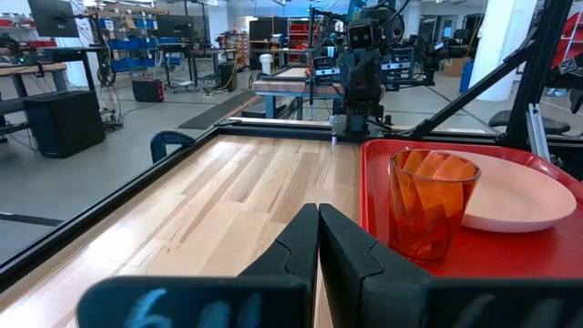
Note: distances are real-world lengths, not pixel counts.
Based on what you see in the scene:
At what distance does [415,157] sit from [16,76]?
4056 millimetres

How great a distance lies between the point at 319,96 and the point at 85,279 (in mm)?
1546

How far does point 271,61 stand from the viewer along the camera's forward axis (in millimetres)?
5021

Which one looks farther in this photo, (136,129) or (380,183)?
(136,129)

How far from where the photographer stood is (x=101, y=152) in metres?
3.002

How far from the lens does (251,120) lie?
0.871 meters

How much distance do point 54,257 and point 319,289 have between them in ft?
1.053

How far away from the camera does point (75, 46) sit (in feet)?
12.198

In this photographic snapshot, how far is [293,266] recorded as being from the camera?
61 mm

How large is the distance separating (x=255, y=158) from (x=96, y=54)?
4444 millimetres

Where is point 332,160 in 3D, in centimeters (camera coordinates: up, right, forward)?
(1.2, 8.4, 63.0)

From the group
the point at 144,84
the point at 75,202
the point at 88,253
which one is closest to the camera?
the point at 88,253

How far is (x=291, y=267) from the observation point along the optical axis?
0.061 m

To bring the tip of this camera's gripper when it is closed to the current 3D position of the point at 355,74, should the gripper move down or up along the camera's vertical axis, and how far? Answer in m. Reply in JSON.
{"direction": "up", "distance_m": 0.192}

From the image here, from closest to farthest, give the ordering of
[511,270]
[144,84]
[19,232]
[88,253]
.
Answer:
[511,270] < [88,253] < [19,232] < [144,84]

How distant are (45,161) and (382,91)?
3.320 metres

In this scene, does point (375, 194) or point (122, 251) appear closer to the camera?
point (122, 251)

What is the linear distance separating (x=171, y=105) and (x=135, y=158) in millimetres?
2288

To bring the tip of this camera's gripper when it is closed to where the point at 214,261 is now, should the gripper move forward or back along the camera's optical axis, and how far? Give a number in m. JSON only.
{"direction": "forward", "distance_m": 0.239}

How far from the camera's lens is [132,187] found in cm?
49.5

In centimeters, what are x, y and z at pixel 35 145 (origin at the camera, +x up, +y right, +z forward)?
(22.2, -271.3, 306.1)

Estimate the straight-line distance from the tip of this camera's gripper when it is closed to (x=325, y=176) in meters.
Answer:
0.452

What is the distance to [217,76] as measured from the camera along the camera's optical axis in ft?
17.619

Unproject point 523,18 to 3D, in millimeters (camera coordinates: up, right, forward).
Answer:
(1736, 2698, 3427)

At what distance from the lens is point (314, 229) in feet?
0.267

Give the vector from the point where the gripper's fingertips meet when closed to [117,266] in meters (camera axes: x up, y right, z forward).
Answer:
(-0.097, -0.214, 0.229)
